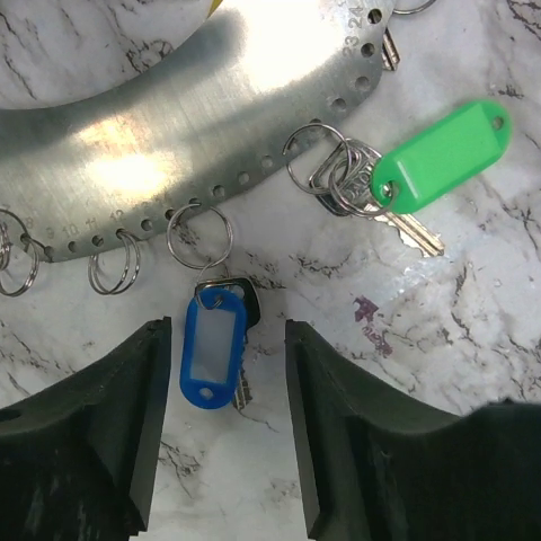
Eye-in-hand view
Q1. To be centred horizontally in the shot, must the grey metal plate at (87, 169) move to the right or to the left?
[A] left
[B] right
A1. B

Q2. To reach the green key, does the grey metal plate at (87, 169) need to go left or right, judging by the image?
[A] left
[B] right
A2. B

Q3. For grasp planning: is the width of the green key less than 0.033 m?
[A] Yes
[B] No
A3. A

